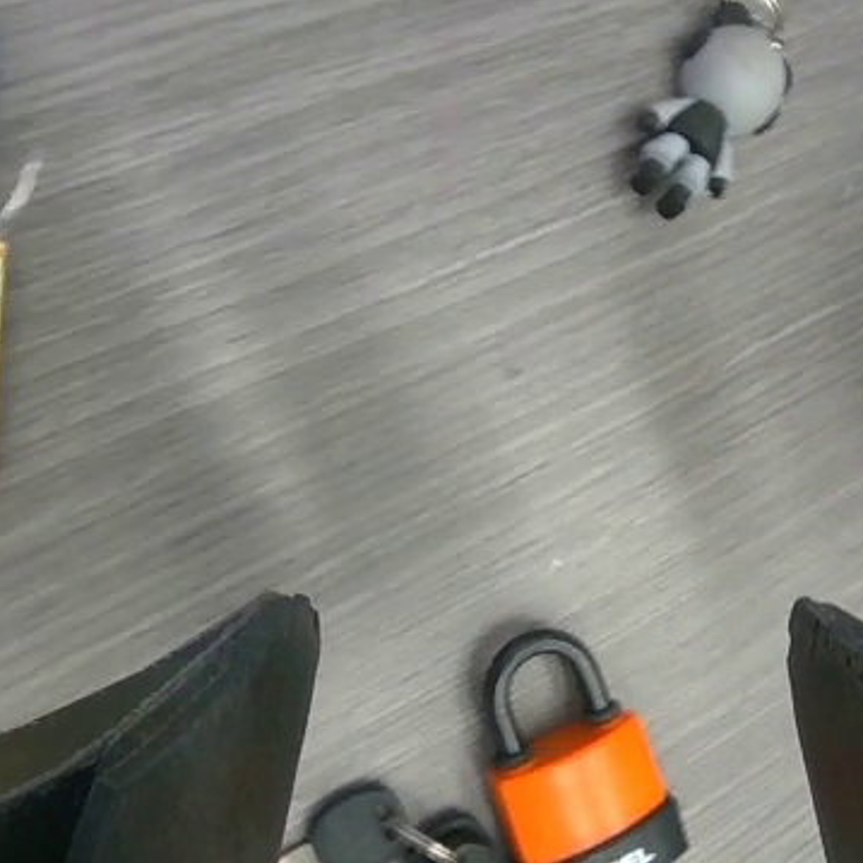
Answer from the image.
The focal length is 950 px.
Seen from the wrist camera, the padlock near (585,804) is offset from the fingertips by 0.006 meters right.
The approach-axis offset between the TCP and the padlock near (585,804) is 0.012 meters.
